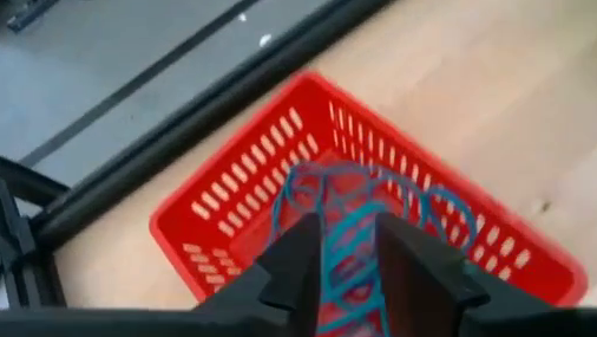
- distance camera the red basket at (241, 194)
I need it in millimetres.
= 212
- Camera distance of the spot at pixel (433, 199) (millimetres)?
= 175
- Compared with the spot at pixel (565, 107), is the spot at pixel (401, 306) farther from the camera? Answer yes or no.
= No.
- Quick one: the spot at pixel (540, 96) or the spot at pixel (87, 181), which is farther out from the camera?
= spot at pixel (87, 181)
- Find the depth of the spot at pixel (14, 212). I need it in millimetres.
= 257
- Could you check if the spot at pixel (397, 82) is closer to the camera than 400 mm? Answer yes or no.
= Yes.
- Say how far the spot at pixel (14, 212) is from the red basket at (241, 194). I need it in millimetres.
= 163
